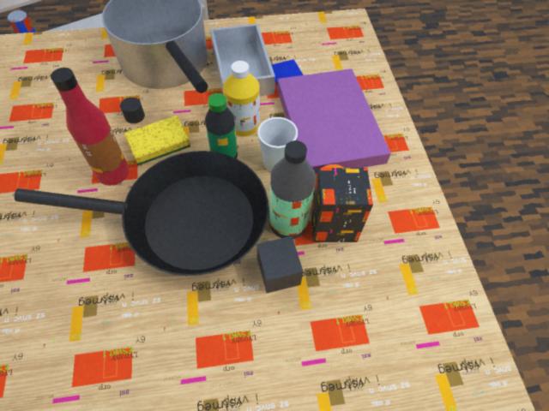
- Where along the depth axis is the pan at (184, 211), counting from the camera? Roughly is fine.
- 734 mm.
- How far is the cylinder at (132, 110) from where the picture was taken? Roughly is fine.
- 813 mm.
- Find the distance between the spot at pixel (310, 139) and the camera. Roughly is fine.
- 788 mm.
- Kindly provide the distance between the pan at (184, 211) and the tray at (244, 50). Roughly is fine.
- 443 mm.
- Is distance camera to the block at (279, 264) smaller than 1000 mm? Yes or no?
- Yes.
- So how far away from us is the tray at (244, 50) in this picture? Roughly is fine.
- 962 mm.
- camera distance: the spot at pixel (231, 211) less than the spot at pixel (203, 54)? Yes or no?
- Yes.
